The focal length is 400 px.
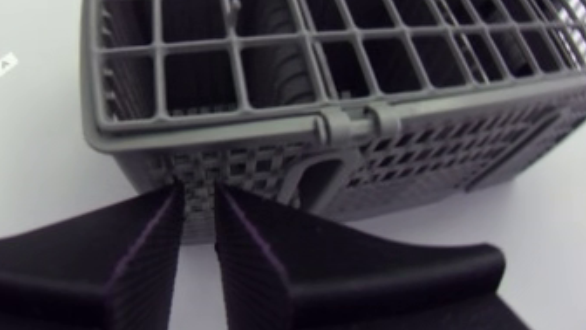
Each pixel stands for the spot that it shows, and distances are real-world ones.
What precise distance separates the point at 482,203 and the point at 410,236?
53 mm

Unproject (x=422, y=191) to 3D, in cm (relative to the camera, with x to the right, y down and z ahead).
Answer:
(6.2, 1.4, 18.2)

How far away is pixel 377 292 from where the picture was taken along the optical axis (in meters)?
0.046

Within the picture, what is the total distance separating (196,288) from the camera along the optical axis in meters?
0.177

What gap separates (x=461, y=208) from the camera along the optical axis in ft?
0.699

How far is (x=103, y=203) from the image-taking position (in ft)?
0.604

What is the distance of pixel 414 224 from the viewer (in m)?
0.206

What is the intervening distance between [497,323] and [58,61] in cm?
25.6

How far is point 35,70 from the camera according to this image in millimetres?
207

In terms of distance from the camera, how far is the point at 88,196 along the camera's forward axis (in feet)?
0.603

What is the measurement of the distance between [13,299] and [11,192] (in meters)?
0.184

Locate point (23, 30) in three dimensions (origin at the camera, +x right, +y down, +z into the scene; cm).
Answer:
(-18.6, -8.9, 21.7)

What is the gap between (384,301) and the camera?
0.047 metres

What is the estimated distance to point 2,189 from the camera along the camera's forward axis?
0.576 feet

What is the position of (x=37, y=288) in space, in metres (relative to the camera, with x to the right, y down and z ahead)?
(-0.027, 0.015, 0.036)
